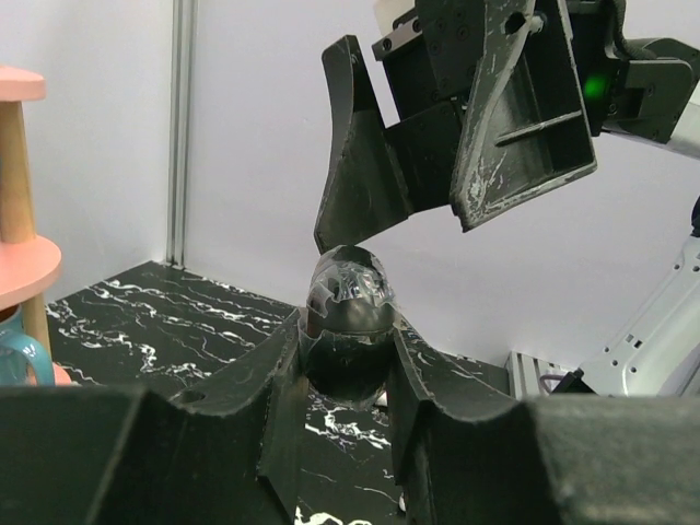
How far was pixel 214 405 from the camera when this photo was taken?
68 millimetres

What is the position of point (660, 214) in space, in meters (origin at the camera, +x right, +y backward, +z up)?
(0.497, -0.679, 0.083)

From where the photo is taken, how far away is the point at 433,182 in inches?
8.86

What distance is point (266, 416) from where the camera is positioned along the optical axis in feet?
0.21

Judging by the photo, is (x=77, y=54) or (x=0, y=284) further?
(x=77, y=54)

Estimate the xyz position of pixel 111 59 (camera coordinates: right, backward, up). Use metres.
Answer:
(-0.378, -0.663, 0.325)

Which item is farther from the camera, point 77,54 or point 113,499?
point 77,54

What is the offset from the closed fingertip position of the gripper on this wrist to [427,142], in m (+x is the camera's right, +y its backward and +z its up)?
(0.041, -0.071, 0.083)

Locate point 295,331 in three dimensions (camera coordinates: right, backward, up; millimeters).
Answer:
(-16, -119, -18)

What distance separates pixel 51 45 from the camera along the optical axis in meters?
0.57

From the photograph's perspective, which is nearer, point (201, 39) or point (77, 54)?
point (77, 54)

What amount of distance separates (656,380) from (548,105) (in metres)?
0.38

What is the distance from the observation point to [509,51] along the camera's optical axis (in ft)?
0.49

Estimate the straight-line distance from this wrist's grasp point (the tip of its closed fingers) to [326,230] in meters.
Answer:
0.05

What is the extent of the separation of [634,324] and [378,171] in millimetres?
369

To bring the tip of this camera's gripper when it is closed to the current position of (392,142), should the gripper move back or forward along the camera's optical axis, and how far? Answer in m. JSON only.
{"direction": "forward", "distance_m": 0.082}

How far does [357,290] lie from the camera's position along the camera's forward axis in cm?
10.7

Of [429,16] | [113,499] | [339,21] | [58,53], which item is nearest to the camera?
[113,499]

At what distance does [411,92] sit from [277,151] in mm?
620

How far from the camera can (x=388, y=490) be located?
1.556 ft

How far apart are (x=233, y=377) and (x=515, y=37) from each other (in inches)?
5.83

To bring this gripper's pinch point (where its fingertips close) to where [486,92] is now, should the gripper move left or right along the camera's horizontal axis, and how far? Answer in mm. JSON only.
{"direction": "right", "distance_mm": 49}

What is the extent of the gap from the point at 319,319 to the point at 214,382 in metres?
0.03

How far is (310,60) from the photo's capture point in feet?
2.43

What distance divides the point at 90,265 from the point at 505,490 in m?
0.85

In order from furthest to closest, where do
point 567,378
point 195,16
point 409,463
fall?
point 195,16 > point 567,378 > point 409,463

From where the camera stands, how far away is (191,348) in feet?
2.11
